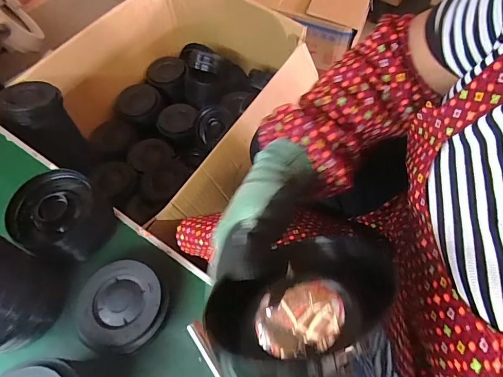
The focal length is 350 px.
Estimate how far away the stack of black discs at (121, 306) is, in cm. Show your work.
Opposite edges: (122, 259), (122, 353)
Physical span ≈ 13.1 cm
Apparent span = 353 - 259 = 94 px
Depth = focal length × physical span / apparent span = 350 × 13.1 / 94 = 48.8 cm
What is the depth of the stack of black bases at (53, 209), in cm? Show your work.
Opposite edges: (4, 218), (116, 218)
Physical span ≈ 16.9 cm
Apparent span = 116 - 4 = 112 px
Depth = focal length × physical span / apparent span = 350 × 16.9 / 112 = 52.8 cm
